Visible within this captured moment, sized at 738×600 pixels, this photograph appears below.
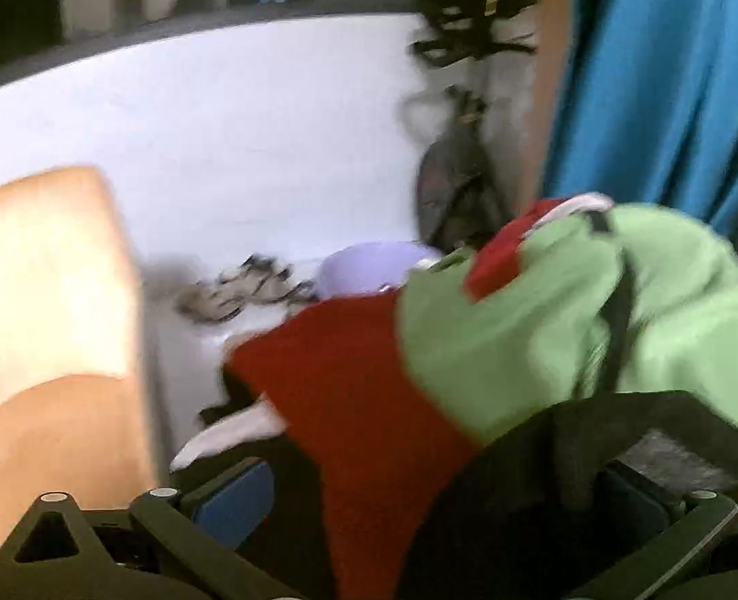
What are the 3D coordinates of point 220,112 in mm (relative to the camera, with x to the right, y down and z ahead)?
(-509, -633, 1602)

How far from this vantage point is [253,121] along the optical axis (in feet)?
5.412

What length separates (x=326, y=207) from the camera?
1893mm

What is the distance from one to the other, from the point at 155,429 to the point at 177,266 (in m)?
1.318

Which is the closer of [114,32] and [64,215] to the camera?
[64,215]

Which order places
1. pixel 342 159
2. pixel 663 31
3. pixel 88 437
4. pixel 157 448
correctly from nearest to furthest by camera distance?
pixel 663 31 → pixel 157 448 → pixel 88 437 → pixel 342 159

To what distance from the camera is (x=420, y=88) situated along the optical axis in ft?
5.658

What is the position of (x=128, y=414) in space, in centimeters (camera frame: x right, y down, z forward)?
(-37.2, 16.4, 70.7)

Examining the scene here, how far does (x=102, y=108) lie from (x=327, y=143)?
31.89 inches

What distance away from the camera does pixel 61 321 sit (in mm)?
814

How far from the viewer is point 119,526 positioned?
86 mm

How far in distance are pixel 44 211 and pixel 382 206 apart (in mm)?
1342

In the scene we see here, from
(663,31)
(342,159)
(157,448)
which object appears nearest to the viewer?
(663,31)

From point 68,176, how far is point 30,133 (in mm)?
964

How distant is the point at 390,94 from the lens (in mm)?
1713

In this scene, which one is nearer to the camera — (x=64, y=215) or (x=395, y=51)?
(x=64, y=215)

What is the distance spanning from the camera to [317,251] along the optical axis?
1988 millimetres

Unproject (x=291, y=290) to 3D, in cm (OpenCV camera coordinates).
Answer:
(-28.0, -3.7, 183.2)

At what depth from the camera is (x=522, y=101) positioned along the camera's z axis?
167.3cm

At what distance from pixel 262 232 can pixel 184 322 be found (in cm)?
43.4

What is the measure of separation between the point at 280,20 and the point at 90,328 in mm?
1197

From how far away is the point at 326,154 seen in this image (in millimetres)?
1779

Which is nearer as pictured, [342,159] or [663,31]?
[663,31]
